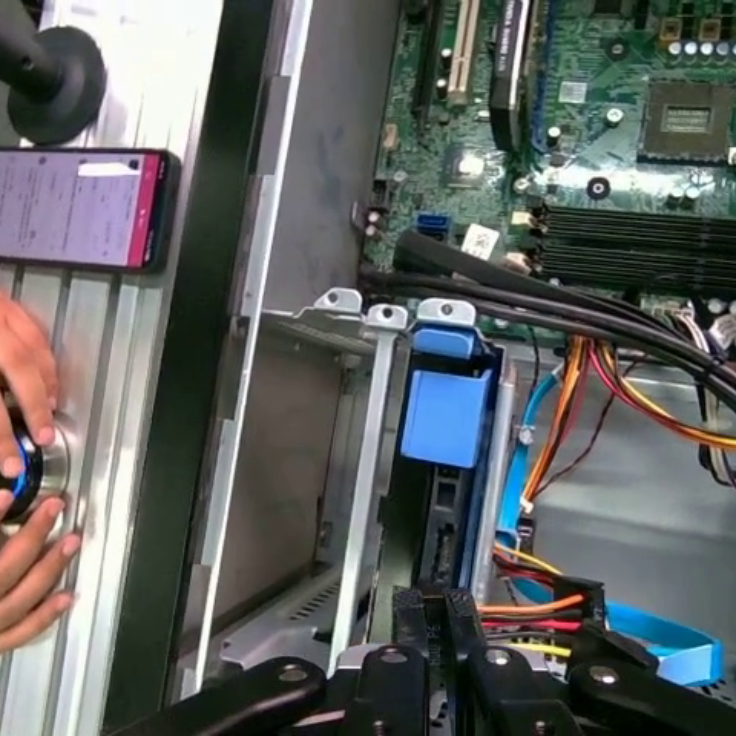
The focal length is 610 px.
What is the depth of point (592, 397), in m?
0.32
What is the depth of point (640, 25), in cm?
31.1
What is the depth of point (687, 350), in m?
0.24
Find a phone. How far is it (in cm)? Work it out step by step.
Position in the image: (66, 207)
Opposite edges: (67, 266), (72, 148)
Size in the image = √((72 - 67)² + (266 - 148)²) = 118 px
Real size ≈ 7.9 cm
Distance from the camera = focal length × real size / size in the image = 610 × 7.9 / 118 = 40.8 cm
